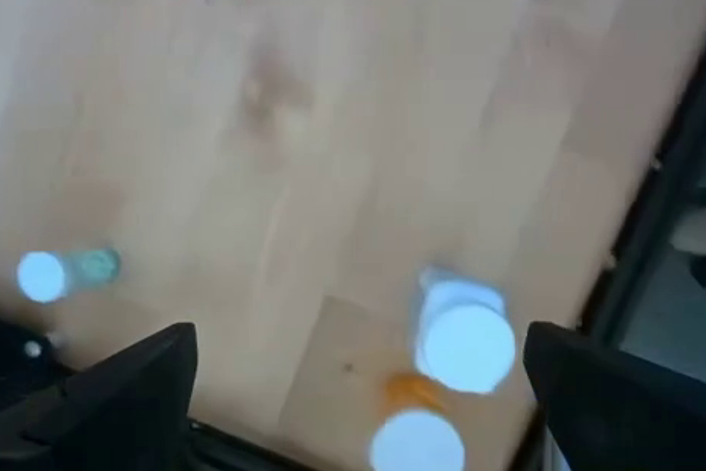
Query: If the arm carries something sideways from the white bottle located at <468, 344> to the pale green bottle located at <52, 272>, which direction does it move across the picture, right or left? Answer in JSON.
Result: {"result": "left"}
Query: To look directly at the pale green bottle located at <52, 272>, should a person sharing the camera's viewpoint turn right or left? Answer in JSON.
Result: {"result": "left"}
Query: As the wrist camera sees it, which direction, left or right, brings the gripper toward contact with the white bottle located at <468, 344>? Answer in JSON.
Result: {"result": "right"}
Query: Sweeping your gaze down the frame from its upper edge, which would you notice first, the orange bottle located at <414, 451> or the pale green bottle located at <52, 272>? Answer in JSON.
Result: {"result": "the pale green bottle"}
